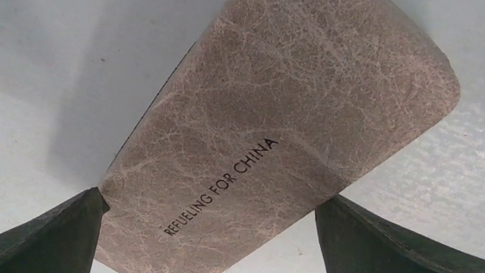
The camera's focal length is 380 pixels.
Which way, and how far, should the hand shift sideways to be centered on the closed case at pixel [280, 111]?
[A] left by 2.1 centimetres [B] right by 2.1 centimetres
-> B
